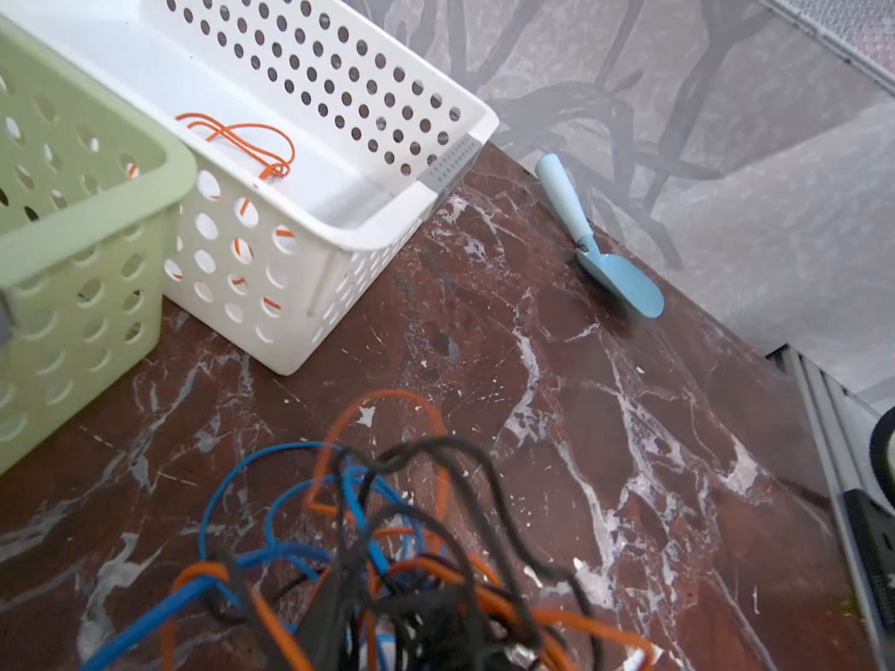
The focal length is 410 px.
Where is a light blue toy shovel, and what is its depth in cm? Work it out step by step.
Pixel: (609, 269)
Opposite edges: (535, 167), (651, 318)
Apparent size = sqrt((651 - 535)^2 + (318 - 167)^2) = 190 px
Actual size: about 19.7 cm
Depth = focal length * actual size / apparent size = 410 * 19.7 / 190 = 42.5 cm
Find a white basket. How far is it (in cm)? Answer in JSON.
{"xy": [289, 64], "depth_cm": 29.6}
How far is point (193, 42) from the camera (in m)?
0.310
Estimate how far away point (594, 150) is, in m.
0.508
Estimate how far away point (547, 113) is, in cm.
51.7
